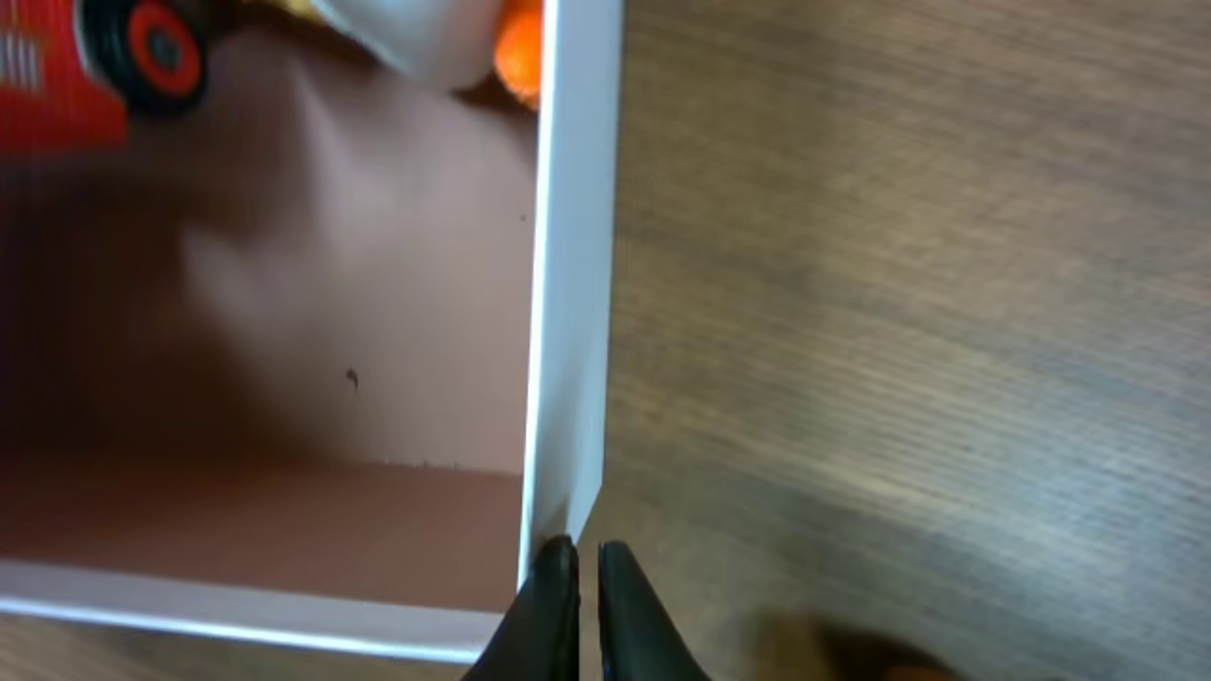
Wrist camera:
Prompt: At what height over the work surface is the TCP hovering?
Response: ~7.9 cm

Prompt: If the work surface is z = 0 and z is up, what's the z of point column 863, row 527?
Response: ~0.0 cm

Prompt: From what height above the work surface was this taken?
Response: ~17.2 cm

